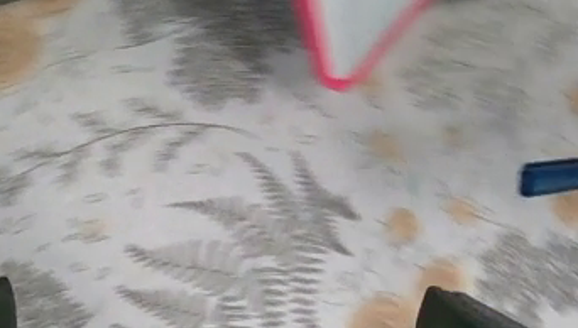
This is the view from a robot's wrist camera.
From the look of it, point 119,166 is 338mm from the camera.
The straight-line distance between point 76,200 and point 227,142 is 78mm.
From the lens, point 76,200 is about 330mm away.
Of point 487,218 and point 119,318, the one sitting further away is point 487,218.
The camera sees point 43,146 at a depth of 327mm.
Seen from the camera, point 227,142 lies at a depth of 359mm.
The camera's distance to point 120,274 comes out to 333mm.
